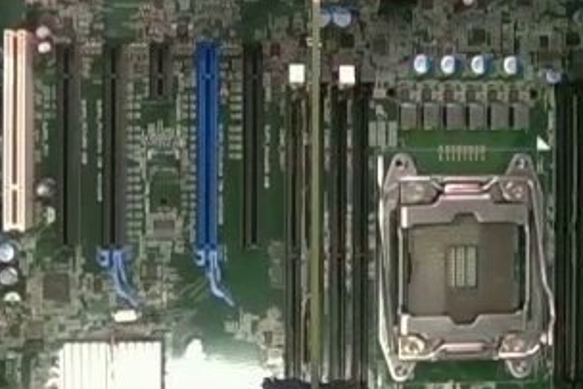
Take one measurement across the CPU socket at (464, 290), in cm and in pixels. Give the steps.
Physical size ~ 8.3 cm
Endpoints: (461, 177), (467, 359)
Apparent size = sqrt((467 - 461)**2 + (359 - 177)**2) = 182 px
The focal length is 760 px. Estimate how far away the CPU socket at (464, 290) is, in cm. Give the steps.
Distance from the camera = focal length * physical size / apparent size = 760 * 8.3 / 182 = 34.7 cm
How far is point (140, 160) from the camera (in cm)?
34.0
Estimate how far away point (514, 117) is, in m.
0.343
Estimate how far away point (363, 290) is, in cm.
34.3
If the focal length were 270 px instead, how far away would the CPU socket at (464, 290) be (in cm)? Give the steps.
Distance from the camera = focal length * physical size / apparent size = 270 * 8.3 / 182 = 12.3 cm
